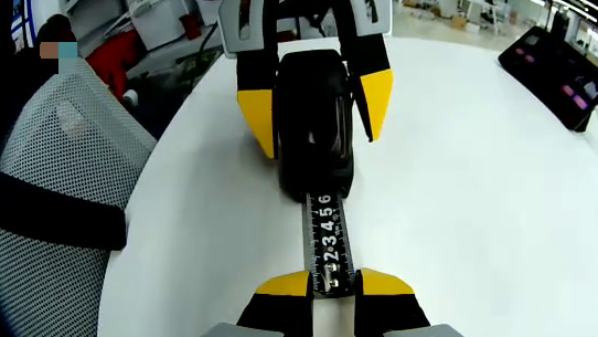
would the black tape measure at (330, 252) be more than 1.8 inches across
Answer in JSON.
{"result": false}
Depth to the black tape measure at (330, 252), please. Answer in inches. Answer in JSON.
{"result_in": 4.9}
